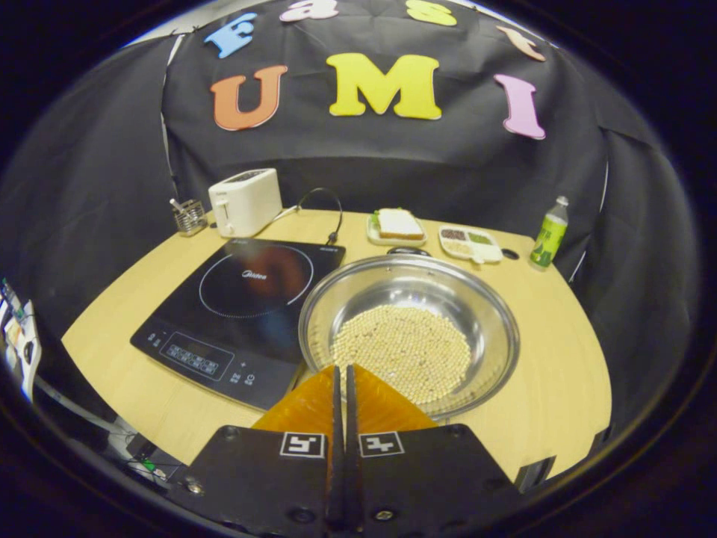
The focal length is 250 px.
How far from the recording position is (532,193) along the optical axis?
2.214ft

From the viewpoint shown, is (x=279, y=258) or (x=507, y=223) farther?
(x=507, y=223)

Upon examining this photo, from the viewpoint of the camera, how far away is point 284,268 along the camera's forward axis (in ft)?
1.285

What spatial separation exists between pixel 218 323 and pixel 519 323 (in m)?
0.481

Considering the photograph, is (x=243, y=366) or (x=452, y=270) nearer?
(x=243, y=366)

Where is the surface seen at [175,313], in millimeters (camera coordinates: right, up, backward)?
(-270, -73, -275)

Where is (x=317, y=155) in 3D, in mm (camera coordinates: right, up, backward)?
(-132, 433, -720)

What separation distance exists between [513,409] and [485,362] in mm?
96

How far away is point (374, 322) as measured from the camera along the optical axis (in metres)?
0.335

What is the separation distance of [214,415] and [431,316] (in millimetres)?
340

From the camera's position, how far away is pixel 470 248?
0.545m

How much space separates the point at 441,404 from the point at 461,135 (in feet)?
2.677

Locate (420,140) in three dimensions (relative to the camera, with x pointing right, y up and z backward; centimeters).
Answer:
(21.1, 47.3, -66.0)

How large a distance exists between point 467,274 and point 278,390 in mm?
311

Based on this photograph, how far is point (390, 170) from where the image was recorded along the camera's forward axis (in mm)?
732

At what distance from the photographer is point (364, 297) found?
1.177ft

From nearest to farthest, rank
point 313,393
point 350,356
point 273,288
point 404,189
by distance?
point 313,393, point 350,356, point 273,288, point 404,189

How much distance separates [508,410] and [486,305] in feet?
0.587

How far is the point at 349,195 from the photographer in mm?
801

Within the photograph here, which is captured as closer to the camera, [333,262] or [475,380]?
[475,380]

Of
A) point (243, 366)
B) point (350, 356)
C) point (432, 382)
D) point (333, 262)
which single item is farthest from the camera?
point (333, 262)

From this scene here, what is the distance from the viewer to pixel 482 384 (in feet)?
0.718

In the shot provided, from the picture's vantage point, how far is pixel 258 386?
0.683 feet
